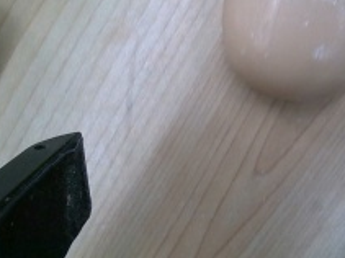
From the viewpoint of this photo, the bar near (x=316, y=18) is 10.9 cm away.
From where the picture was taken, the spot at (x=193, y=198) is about 14.7 cm away.
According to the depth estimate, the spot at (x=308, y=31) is 11.0 cm from the camera.
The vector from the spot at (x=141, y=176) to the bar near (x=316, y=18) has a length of 9.0 cm.
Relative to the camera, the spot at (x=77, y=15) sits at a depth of 14.9 cm.
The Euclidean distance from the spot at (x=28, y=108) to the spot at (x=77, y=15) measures 4.3 cm.
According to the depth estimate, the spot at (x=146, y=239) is 15.1 cm from the camera.
